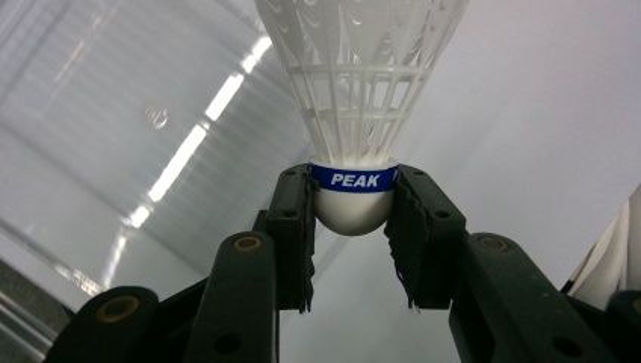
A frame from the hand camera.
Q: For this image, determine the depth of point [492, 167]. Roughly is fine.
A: Around 24 cm.
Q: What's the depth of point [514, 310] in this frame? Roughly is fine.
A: It's roughly 5 cm from the lens.
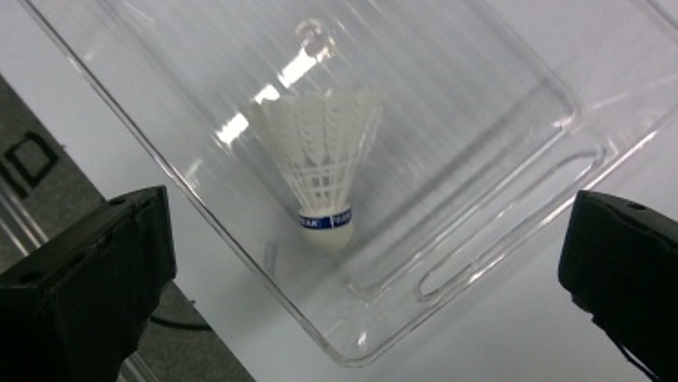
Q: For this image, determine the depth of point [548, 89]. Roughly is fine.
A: Around 20 cm.
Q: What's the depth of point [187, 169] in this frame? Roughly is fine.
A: It's roughly 22 cm from the lens.
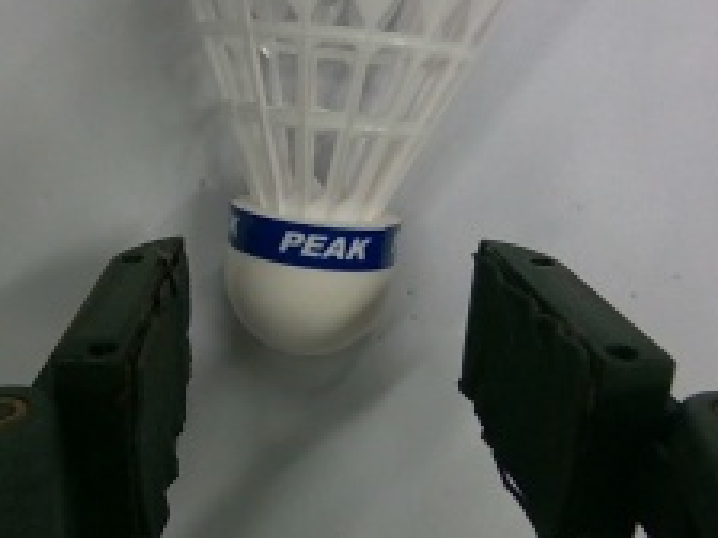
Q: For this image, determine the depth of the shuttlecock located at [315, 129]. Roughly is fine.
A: Around 9 cm.
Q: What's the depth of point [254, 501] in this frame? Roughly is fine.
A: It's roughly 12 cm from the lens.
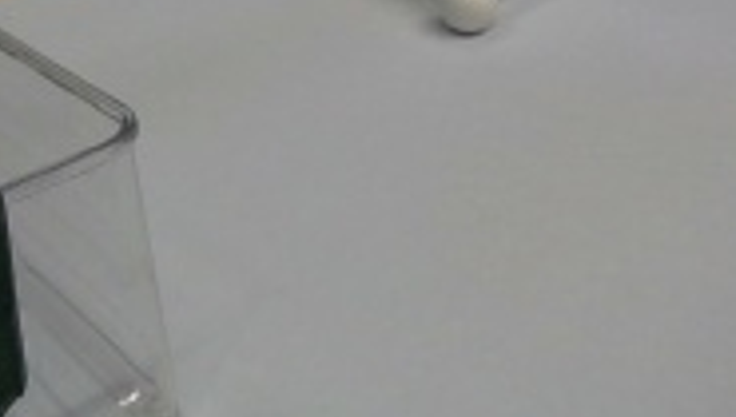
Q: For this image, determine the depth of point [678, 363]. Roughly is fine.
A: Around 21 cm.
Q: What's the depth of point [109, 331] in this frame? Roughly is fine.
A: It's roughly 17 cm from the lens.
